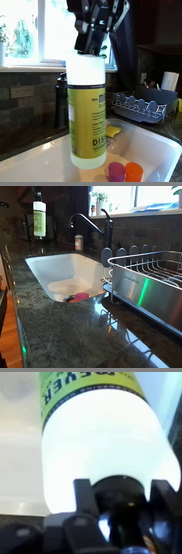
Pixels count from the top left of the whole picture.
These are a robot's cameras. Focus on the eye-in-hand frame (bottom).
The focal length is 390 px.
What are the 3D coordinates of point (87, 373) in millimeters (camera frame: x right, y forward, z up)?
(-2, 203, 46)

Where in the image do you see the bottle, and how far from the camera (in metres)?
(88, 373), 0.203 metres

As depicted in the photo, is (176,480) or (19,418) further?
(19,418)

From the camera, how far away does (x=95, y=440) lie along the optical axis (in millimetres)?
169

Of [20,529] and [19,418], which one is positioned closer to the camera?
[20,529]

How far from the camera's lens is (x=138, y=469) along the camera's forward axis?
171 millimetres

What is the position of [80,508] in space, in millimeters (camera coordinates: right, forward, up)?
(-4, 143, -16)

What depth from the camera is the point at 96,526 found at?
0.125 meters

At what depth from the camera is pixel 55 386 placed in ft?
0.694

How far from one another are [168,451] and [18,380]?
0.573 m

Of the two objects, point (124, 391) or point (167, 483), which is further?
point (124, 391)

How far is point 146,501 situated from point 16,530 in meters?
0.063

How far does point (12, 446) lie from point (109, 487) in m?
0.574

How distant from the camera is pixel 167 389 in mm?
543

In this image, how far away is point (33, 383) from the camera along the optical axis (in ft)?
2.334

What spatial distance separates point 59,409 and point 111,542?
2.91 inches

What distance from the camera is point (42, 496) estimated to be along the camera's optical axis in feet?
2.079

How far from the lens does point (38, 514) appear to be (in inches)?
23.82
